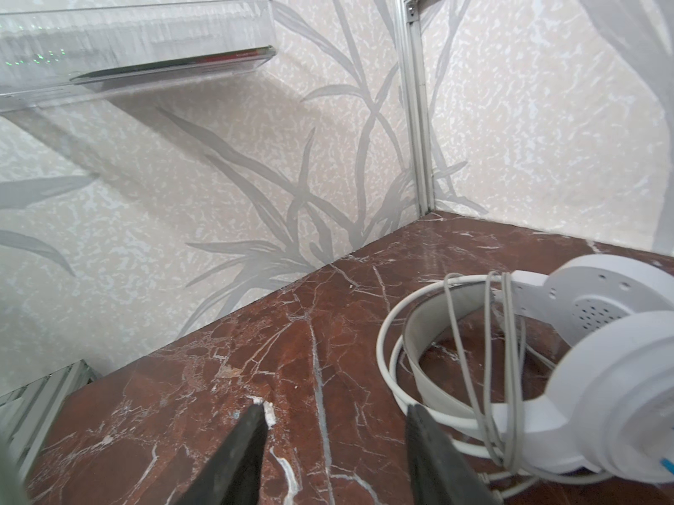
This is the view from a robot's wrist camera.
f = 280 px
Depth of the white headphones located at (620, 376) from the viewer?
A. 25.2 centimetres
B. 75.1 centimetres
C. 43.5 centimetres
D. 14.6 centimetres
D. 14.6 centimetres
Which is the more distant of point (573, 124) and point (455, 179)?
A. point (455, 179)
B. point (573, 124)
A. point (455, 179)
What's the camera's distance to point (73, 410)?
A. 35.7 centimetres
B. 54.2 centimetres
A. 35.7 centimetres
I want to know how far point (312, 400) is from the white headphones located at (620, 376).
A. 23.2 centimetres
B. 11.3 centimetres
A. 23.2 centimetres
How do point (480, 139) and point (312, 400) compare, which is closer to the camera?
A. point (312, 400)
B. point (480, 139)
A. point (312, 400)
